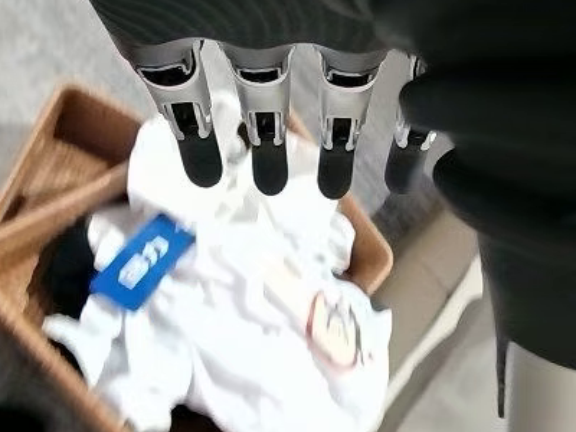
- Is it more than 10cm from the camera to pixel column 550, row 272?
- no
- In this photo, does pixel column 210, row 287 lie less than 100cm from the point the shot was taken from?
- yes
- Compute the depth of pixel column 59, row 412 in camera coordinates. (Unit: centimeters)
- Around 54.4cm.
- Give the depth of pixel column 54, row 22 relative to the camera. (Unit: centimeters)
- Around 72.7cm.
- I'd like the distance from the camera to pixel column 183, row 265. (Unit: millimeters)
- Close to 408mm.
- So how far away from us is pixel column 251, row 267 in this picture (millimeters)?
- Depth: 399mm.
